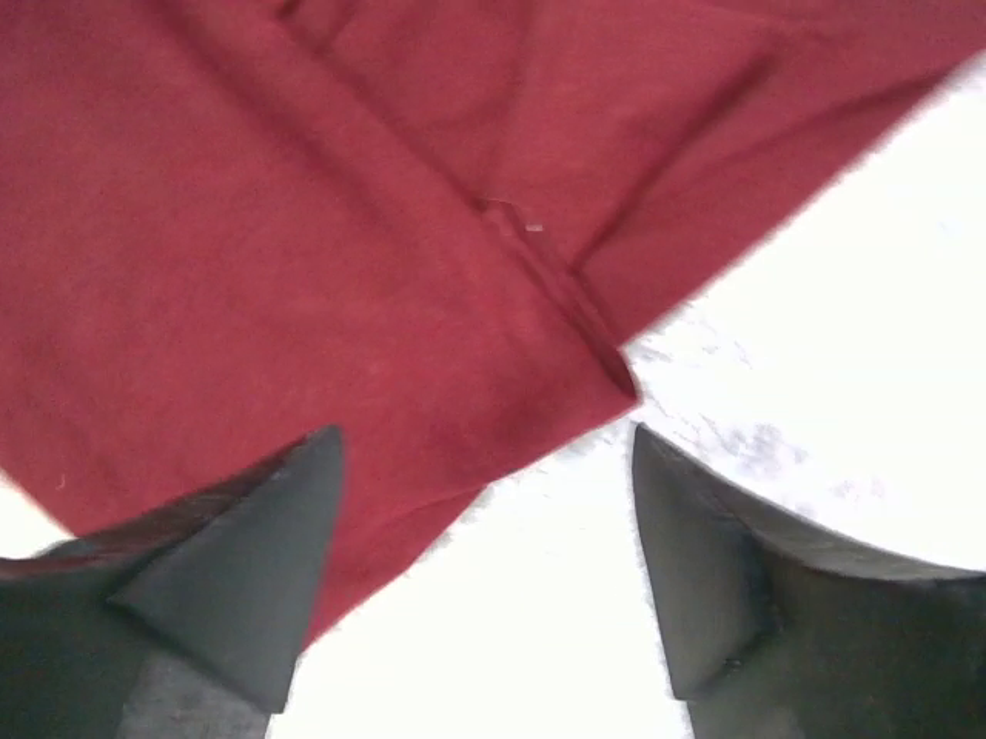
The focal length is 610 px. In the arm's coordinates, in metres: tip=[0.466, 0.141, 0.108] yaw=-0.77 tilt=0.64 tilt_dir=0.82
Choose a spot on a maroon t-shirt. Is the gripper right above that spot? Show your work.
Maroon t-shirt: at (395, 222)
Going straight down, the gripper lands at: (497, 368)
Gap right in the image ≈ -0.037 m
Gap up in the image ≈ 0.052 m
Image right, in the arm's axes = (cos(yaw), sin(yaw)) = (cos(-0.77), sin(-0.77)) = (0.718, -0.696)
Image up, in the arm's axes = (-sin(yaw), cos(yaw)) = (0.696, 0.718)
Move = gap right · image right + gap up · image up = -0.037 · (0.718, -0.696) + 0.052 · (0.696, 0.718) = (0.010, 0.063) m
New position = tip + move = (0.466, 0.141) + (0.010, 0.063) = (0.476, 0.204) m
Length of the move = √(0.010² + 0.063²) = 0.064 m
Lined up (within 0.02 m)? 0.064 ≥ 0.02, so no
